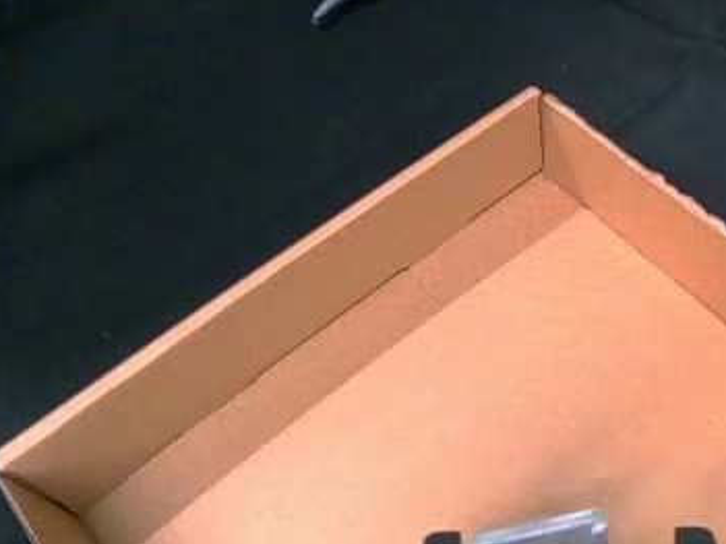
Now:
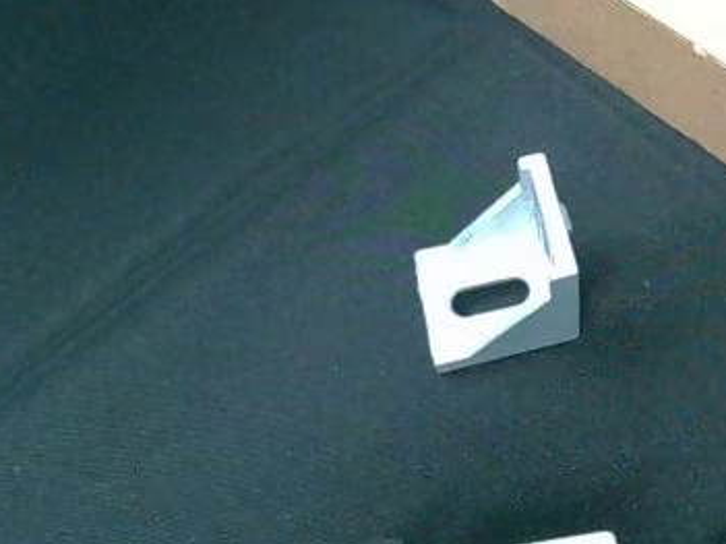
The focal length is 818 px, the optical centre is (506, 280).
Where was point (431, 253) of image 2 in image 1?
out of view
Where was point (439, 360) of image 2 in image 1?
out of view
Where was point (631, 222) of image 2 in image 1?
out of view
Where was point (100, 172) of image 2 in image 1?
out of view
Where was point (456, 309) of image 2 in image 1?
out of view
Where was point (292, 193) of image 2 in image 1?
out of view
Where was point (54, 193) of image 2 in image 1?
out of view
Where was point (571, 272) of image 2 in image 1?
out of view
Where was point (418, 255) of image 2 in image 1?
out of view
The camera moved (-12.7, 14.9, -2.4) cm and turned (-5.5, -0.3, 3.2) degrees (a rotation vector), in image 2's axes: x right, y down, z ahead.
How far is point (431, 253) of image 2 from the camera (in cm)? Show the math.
In image 1: out of view, so can't triangulate
Depth by eye ≈ 22.8 cm
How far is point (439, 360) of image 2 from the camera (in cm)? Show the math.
In image 1: out of view, so can't triangulate
Depth by eye ≈ 21.5 cm
